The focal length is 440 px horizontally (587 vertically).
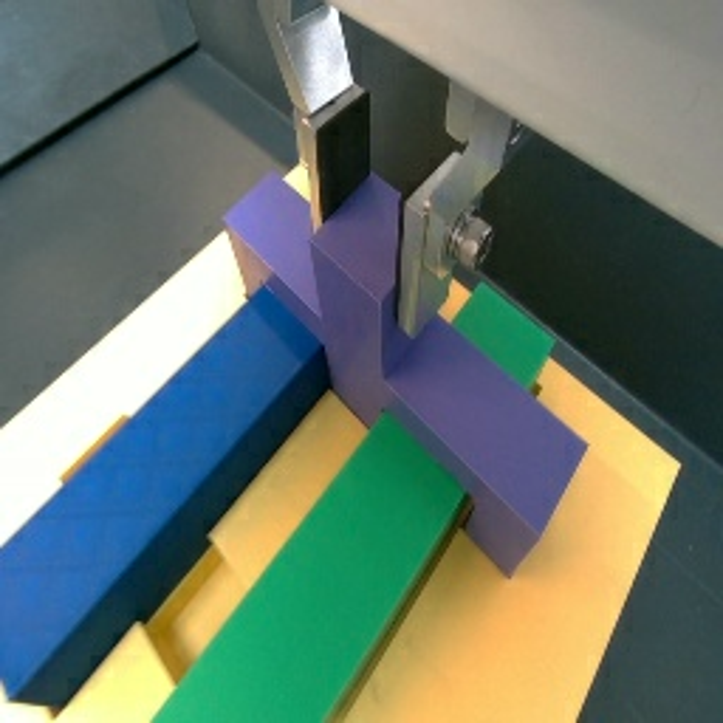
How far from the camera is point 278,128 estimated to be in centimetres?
37.2

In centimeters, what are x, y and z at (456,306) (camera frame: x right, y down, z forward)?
(5.1, -2.1, 22.0)

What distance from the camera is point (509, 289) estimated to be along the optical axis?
291 mm

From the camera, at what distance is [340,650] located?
5.08 inches

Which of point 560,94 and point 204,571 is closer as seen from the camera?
point 560,94

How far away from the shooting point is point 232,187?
1.118 feet

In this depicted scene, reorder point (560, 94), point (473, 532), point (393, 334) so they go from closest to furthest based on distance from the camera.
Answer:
point (560, 94) → point (393, 334) → point (473, 532)

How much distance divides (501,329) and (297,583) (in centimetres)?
11.0

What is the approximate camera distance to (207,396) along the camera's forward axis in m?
0.170

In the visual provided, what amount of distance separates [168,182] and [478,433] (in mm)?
298

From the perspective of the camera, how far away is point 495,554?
16.5 centimetres

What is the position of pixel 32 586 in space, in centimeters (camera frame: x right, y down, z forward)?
(-10.4, 5.5, 14.1)

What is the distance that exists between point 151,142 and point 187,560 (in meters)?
0.295

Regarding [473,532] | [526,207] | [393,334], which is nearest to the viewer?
[393,334]

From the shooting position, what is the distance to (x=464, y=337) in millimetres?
167

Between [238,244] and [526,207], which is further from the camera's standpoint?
[526,207]

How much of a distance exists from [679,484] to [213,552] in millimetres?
242

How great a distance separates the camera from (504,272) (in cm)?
28.8

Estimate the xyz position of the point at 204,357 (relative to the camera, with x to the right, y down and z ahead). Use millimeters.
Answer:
(-60, -1, 178)

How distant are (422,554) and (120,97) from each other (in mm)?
413

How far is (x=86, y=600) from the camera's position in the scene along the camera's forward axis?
5.48 inches

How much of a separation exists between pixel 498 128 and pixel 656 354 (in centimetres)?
19.5

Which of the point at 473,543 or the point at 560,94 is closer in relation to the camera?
the point at 560,94
